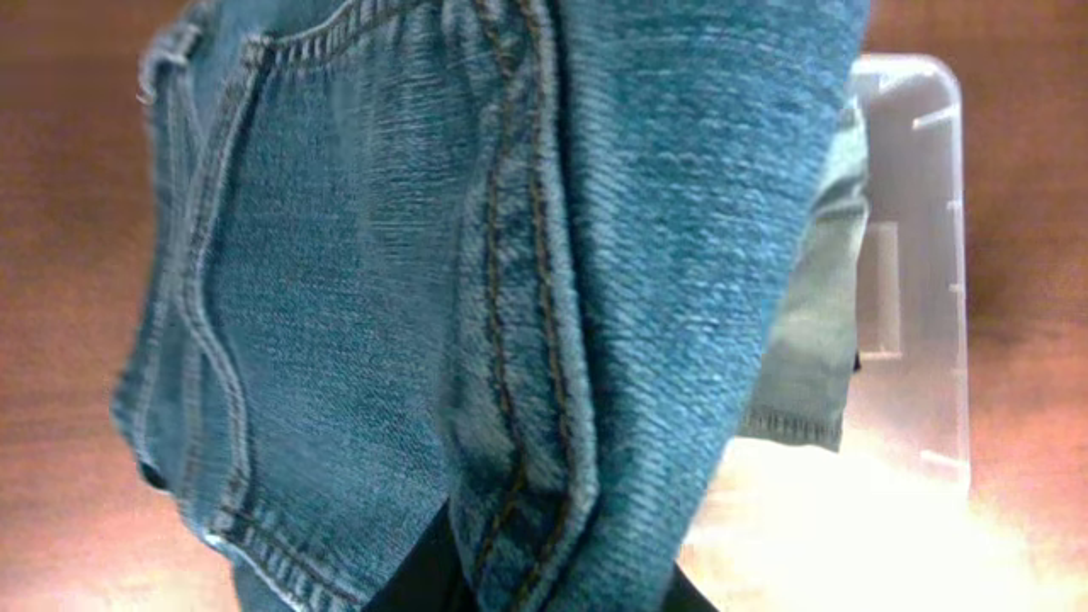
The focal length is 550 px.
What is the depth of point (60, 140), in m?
0.385
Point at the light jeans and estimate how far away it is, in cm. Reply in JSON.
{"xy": [816, 323], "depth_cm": 36.2}
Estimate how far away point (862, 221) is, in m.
0.354
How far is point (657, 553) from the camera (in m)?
0.063
